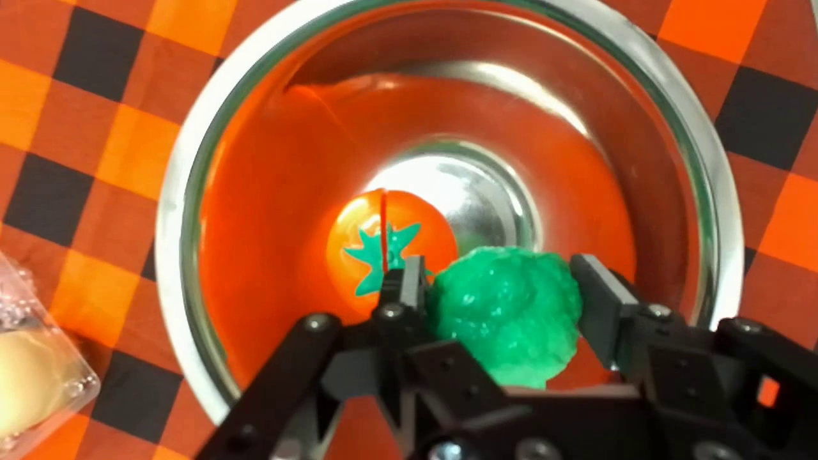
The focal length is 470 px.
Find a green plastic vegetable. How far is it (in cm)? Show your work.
Pixel: (508, 319)
Edge pixels: (434, 308), (577, 323)
Size in pixels = √((577 - 434)² + (323 - 308)²) = 144 px
Physical size ≈ 4.5 cm
Depth = focal length · physical size / size in pixels = 470 · 4.5 / 144 = 14.7 cm
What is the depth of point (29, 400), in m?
0.204
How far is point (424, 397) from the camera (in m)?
0.096
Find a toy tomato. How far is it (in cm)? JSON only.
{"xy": [399, 239], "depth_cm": 21.0}
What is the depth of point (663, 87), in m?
0.155
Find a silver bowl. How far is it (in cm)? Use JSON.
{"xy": [725, 256], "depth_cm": 15.2}
